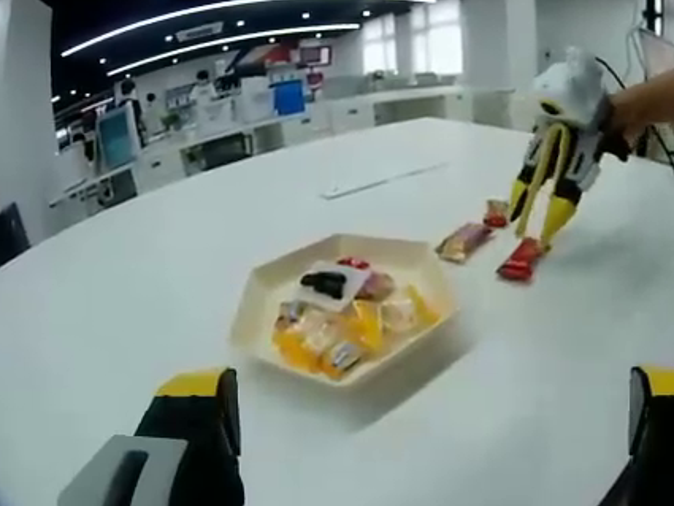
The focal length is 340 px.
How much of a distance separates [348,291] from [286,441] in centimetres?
15.3

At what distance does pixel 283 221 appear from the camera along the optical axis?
568mm

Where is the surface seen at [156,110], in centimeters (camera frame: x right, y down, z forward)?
(-364.0, -251.7, 532.0)

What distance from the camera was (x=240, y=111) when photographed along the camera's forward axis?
2.380 m

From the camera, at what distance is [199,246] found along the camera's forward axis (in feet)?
1.778

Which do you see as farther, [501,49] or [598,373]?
[501,49]

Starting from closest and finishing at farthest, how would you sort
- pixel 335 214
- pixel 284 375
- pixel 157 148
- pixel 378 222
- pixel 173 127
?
pixel 284 375 < pixel 378 222 < pixel 335 214 < pixel 157 148 < pixel 173 127

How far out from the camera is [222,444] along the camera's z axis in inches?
3.08

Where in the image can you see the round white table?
[102, 313]

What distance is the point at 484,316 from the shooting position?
0.287m

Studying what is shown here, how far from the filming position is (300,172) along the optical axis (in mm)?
837

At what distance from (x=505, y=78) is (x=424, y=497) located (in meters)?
4.664

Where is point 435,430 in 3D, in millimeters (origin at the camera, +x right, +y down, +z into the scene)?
(60, 124, 202)

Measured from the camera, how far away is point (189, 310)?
1.257 ft

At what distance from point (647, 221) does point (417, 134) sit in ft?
2.702

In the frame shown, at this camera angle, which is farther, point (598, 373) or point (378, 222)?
point (378, 222)

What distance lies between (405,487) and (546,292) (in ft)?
0.782

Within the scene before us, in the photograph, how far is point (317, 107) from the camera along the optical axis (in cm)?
250.6
